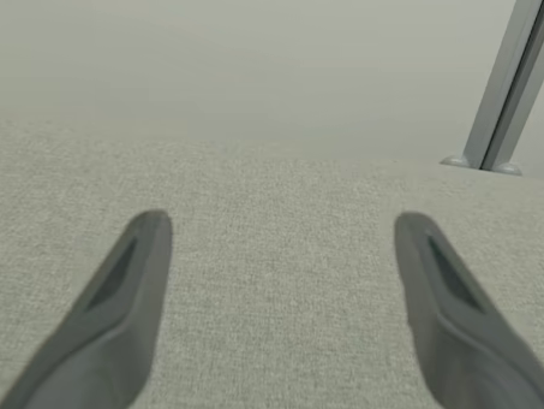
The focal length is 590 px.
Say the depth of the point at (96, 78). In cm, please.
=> The picture puts the point at (96, 78) at a depth of 72.2 cm.
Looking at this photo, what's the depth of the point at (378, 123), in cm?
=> The point at (378, 123) lies at roughly 72.7 cm from the camera.
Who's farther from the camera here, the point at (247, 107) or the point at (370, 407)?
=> Ranking the point at (247, 107) and the point at (370, 407) by depth, the farther comes out as the point at (247, 107).
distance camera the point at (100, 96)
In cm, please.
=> Relative to the camera, the point at (100, 96) sits at a depth of 73.4 cm.
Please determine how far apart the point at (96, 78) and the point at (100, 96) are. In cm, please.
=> The segment joining the point at (96, 78) and the point at (100, 96) has a length of 2.3 cm.
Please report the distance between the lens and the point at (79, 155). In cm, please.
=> The picture puts the point at (79, 155) at a depth of 38.1 cm.
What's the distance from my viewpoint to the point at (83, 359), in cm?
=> The range from the camera to the point at (83, 359) is 7.5 cm.
